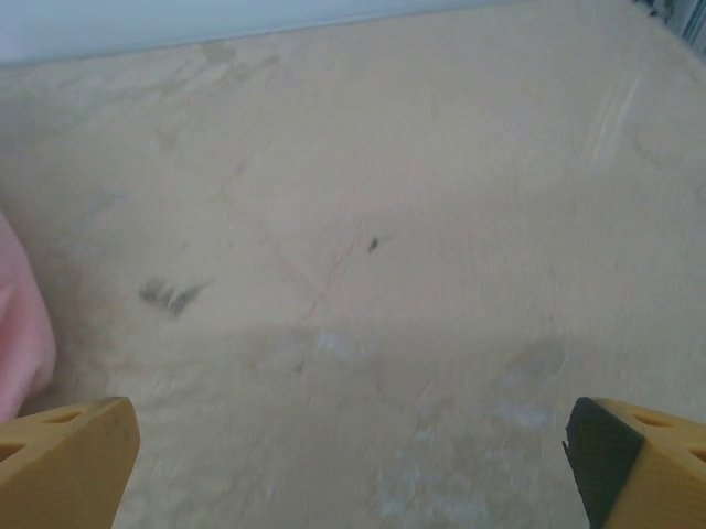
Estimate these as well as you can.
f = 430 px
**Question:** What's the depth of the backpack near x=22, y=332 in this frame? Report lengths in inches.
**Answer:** 7 in

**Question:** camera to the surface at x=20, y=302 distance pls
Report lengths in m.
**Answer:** 0.18 m

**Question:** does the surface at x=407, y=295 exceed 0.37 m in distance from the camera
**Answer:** no

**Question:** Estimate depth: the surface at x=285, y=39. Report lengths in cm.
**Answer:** 36 cm

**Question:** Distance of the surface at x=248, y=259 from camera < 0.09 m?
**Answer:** no

